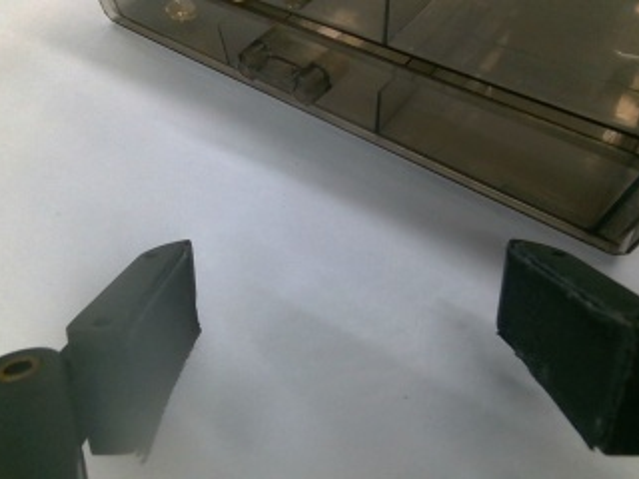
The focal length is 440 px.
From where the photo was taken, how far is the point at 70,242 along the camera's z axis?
0.141 metres

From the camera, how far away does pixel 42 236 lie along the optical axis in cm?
14.3

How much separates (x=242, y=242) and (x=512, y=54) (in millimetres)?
89

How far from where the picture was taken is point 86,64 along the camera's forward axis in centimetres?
19.1

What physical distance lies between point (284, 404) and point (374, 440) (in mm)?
24

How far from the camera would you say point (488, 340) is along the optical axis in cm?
11.5

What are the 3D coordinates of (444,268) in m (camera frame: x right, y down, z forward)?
(0.036, 0.008, 0.126)

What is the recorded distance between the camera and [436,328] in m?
0.117

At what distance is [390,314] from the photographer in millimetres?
120

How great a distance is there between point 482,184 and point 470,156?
0.036 feet

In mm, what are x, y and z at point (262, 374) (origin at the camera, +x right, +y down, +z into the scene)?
(-15, 36, 114)

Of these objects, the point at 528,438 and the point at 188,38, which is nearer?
the point at 528,438

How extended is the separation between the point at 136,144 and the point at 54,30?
10.0 cm

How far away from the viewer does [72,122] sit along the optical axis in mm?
172

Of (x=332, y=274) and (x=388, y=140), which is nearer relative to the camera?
(x=332, y=274)

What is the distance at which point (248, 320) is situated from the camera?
12.2cm

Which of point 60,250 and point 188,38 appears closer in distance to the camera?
point 60,250
